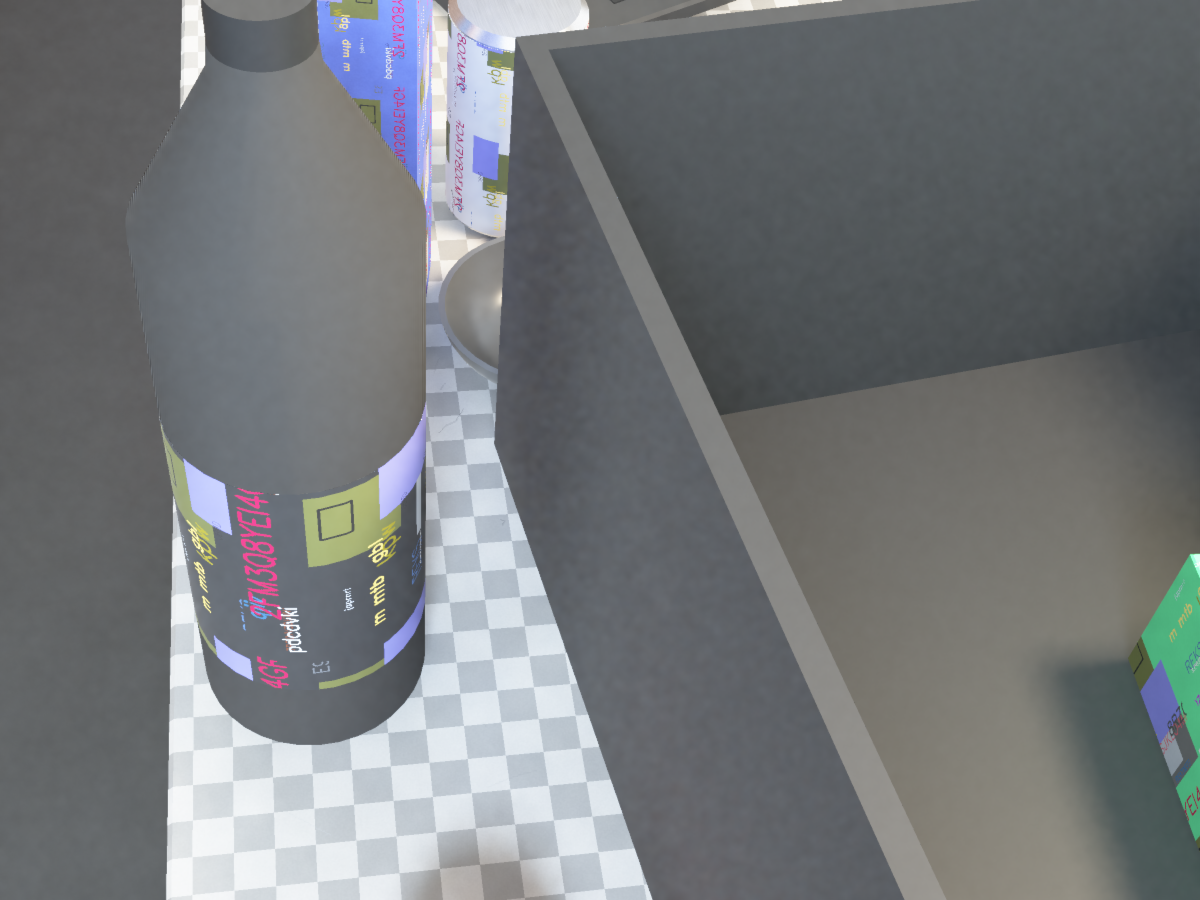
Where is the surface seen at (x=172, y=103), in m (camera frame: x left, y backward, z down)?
(0.555, -2.096, -0.450)

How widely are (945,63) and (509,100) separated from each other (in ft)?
0.715

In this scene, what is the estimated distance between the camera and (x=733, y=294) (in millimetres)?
693

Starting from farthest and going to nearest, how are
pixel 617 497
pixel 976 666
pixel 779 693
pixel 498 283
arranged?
1. pixel 498 283
2. pixel 976 666
3. pixel 617 497
4. pixel 779 693

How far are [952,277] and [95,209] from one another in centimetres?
146.1

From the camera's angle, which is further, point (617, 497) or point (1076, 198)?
point (1076, 198)

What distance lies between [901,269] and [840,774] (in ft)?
1.205

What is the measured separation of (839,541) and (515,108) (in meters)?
0.247

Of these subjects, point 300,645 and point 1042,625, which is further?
point 1042,625

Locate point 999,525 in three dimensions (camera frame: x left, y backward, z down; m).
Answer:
(-0.179, -0.725, 0.034)

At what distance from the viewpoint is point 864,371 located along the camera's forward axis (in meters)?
0.763

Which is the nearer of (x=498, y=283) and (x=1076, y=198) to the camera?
(x=1076, y=198)

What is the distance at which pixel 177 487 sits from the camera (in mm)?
539

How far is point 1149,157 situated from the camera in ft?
2.323

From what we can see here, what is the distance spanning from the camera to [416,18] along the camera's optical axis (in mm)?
620

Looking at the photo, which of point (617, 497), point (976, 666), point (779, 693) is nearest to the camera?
point (779, 693)

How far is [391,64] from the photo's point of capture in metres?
0.636

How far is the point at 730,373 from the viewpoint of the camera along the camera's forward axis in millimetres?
734

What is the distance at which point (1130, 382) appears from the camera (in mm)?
792

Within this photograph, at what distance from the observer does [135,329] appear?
6.004ft

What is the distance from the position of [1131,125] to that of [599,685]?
32.9cm

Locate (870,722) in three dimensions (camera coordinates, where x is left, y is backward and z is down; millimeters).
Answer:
(-109, -652, 110)

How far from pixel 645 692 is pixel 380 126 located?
261 millimetres
